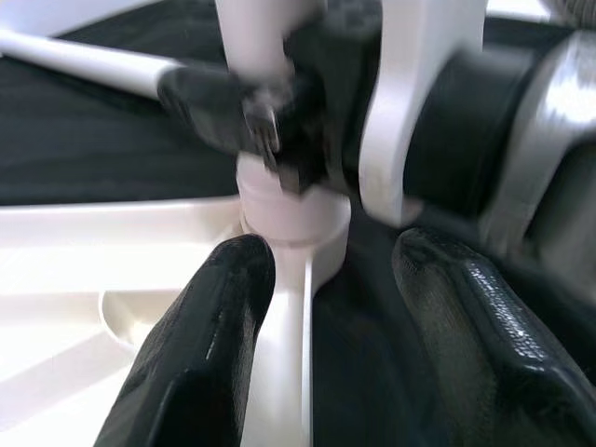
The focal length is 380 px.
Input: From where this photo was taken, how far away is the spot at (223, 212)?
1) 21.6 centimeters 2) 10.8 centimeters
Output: 1)
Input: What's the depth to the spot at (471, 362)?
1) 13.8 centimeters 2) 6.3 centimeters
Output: 2)
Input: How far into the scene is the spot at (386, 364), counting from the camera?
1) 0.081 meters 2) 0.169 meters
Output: 2)
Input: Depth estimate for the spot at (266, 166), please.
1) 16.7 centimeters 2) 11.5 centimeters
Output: 2)
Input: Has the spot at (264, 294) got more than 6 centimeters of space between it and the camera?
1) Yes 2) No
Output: 1)
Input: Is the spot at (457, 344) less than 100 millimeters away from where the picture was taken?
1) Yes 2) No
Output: 1)
